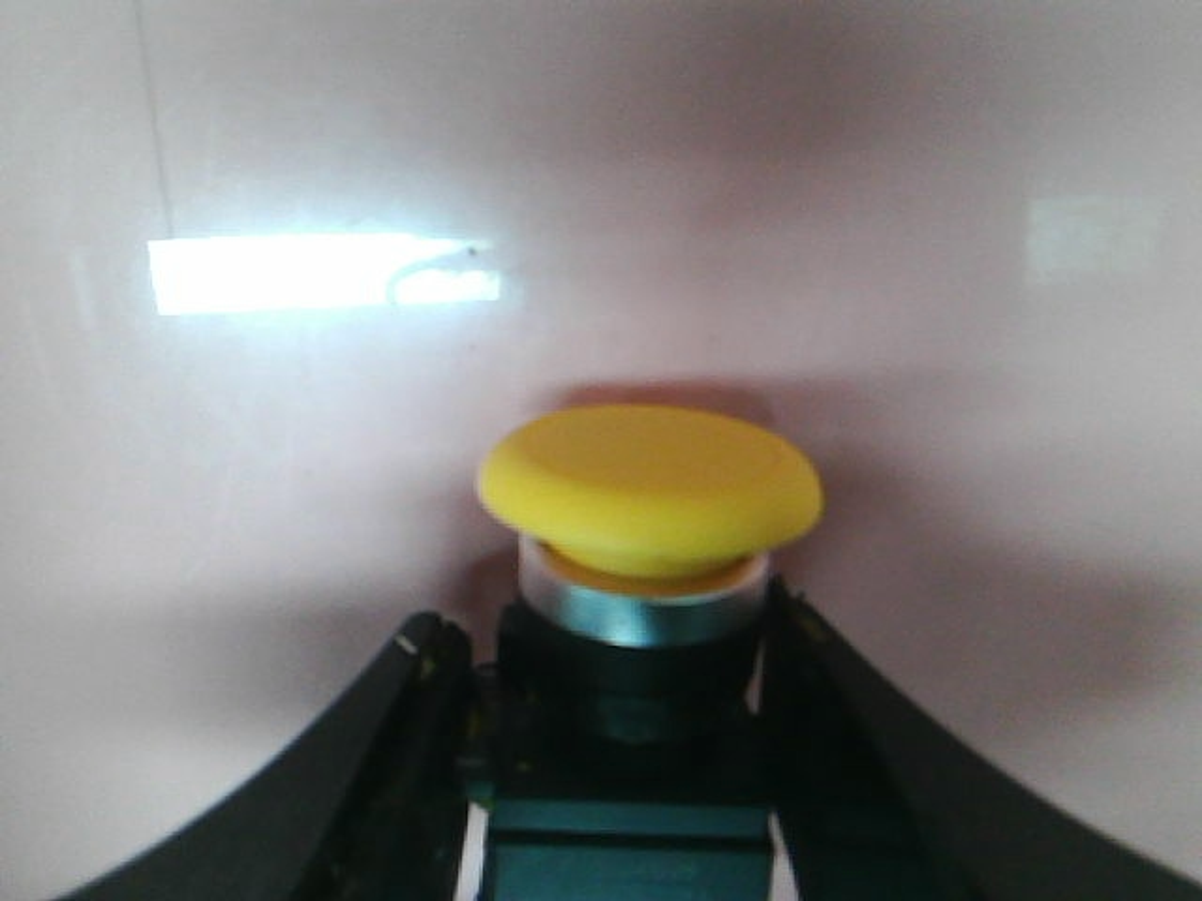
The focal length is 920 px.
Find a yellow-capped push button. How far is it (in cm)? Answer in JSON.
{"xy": [635, 488], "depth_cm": 9.9}
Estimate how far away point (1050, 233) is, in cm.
12.6
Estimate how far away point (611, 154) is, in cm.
12.2
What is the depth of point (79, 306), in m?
0.124
